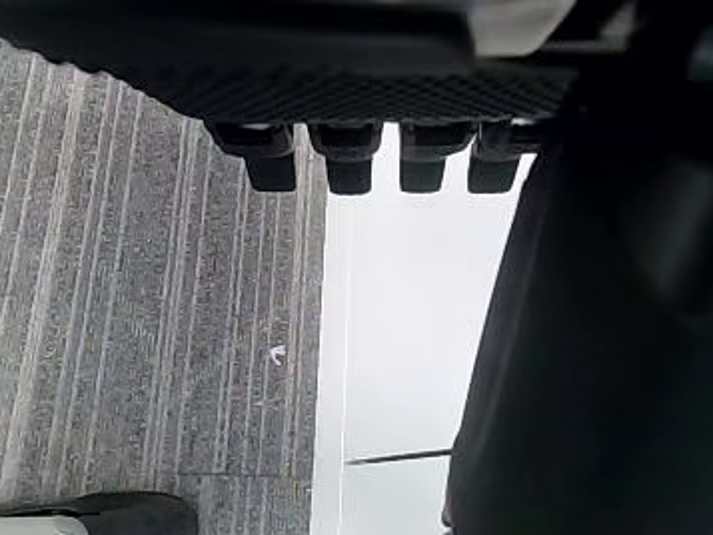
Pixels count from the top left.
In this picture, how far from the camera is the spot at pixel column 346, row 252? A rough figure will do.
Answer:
61 centimeters
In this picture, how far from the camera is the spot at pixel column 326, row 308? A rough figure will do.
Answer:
65 centimeters
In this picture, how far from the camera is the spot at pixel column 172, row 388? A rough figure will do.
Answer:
59 centimeters
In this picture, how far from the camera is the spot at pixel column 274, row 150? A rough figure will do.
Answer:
13 centimeters
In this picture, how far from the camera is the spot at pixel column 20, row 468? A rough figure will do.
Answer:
53 centimeters
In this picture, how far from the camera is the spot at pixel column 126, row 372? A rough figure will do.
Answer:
58 centimeters
